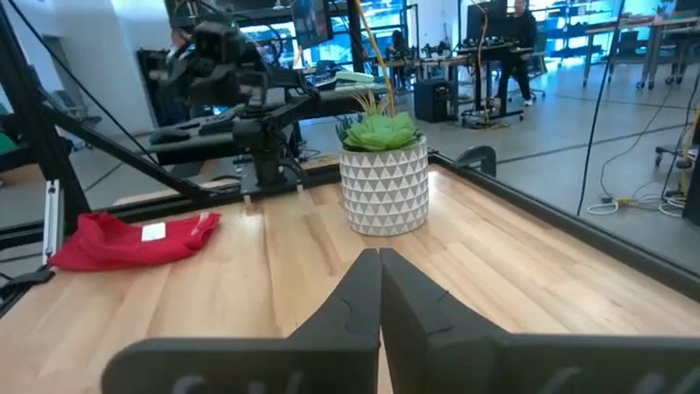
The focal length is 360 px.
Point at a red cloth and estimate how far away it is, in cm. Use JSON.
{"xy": [105, 246], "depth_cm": 49.6}
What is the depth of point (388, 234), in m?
0.511
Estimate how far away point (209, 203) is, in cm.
71.2
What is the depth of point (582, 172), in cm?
279.6
